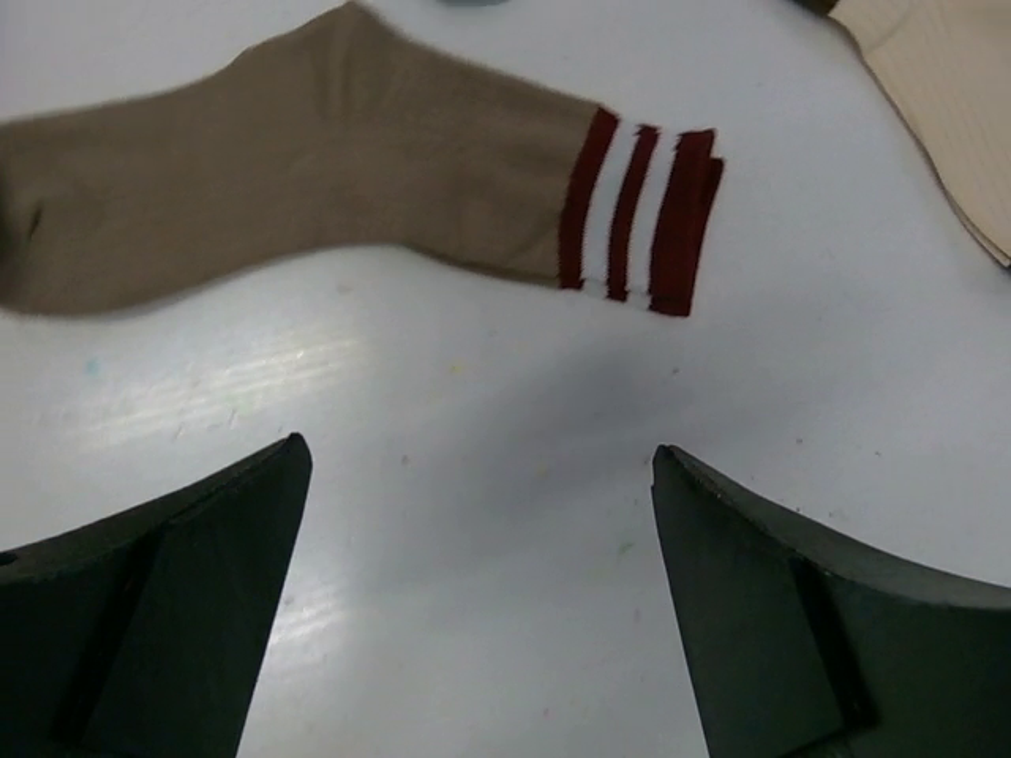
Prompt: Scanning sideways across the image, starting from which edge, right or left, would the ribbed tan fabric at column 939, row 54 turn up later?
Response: left

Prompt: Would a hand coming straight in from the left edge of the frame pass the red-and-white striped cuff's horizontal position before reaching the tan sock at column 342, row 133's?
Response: no

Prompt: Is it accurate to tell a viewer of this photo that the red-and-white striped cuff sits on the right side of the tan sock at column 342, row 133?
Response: yes

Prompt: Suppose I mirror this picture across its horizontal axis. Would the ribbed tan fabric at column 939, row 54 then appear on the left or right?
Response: right

